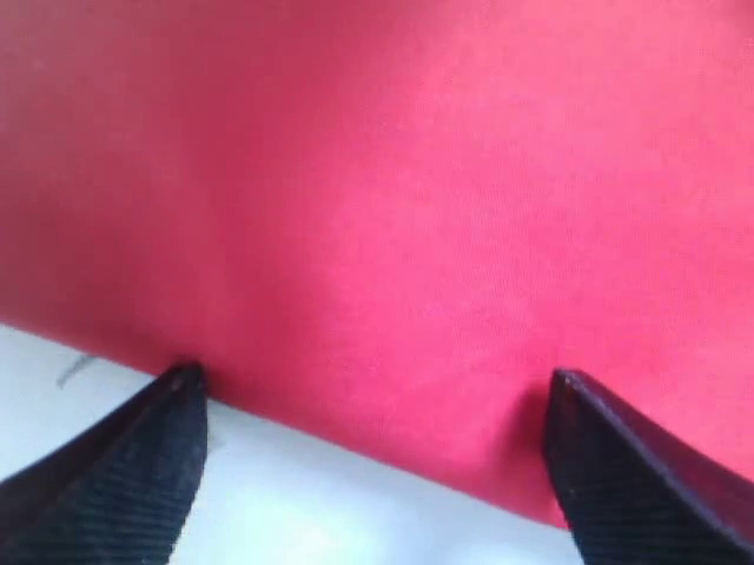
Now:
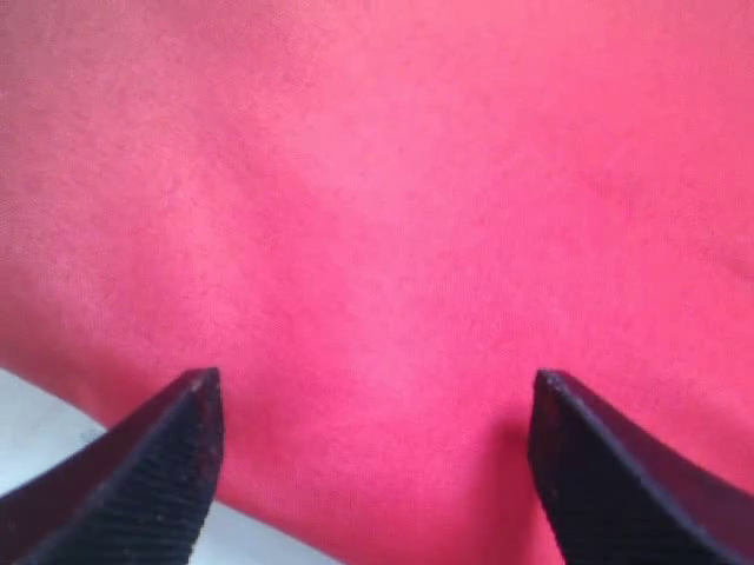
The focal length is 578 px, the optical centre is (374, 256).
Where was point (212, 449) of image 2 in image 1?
on the gripper
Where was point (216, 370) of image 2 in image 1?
on the gripper
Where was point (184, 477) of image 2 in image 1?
on the gripper
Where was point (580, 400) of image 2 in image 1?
on the gripper
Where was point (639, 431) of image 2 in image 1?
on the gripper
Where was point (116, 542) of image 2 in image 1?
on the gripper
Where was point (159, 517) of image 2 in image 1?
on the gripper
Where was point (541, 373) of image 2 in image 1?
on the gripper
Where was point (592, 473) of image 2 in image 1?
on the gripper
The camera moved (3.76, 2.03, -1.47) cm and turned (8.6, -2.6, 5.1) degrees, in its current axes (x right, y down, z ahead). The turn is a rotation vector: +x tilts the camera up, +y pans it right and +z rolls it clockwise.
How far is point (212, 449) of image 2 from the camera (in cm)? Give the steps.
Match in image 1: it moves with the camera, so can't triangulate
Depth by eye: about 11.1 cm
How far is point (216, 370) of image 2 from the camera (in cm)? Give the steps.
Match in image 1: it moves with the camera, so can't triangulate
Depth by eye: about 11.4 cm
